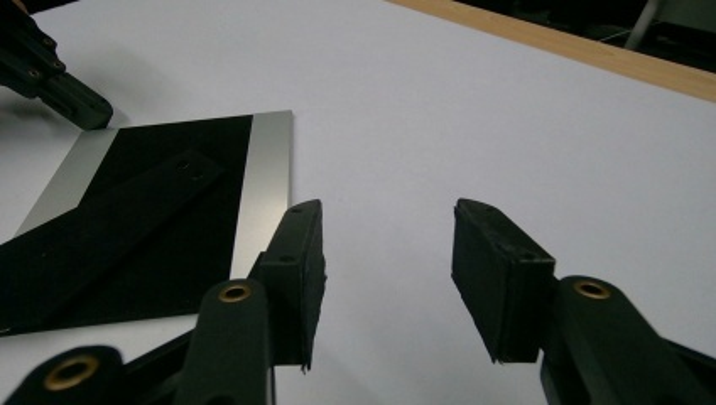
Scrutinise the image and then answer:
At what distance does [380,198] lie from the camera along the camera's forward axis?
224 millimetres

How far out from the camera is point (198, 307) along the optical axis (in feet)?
0.572

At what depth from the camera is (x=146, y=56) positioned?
0.360m

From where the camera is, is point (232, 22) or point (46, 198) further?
point (232, 22)

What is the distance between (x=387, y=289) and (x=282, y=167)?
4.31 inches

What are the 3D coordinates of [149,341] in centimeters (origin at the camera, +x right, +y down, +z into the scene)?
(-9.7, 6.5, 17.0)

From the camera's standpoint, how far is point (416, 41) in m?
0.358

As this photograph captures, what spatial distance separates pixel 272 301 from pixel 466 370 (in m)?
0.117

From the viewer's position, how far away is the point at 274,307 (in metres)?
0.074

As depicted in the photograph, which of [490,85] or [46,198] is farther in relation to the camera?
[490,85]

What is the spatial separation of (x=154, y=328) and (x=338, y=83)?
8.96 inches

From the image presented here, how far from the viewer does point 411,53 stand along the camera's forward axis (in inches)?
13.52

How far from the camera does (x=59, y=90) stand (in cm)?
25.5

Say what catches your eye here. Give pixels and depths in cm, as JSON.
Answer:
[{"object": "plate", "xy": [144, 221], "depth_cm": 21.3}]

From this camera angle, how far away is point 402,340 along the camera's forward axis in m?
0.166

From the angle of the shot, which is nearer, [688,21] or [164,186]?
[164,186]

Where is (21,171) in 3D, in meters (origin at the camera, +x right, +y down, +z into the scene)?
(-0.236, -0.022, 0.256)

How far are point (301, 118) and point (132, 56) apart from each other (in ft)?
0.697
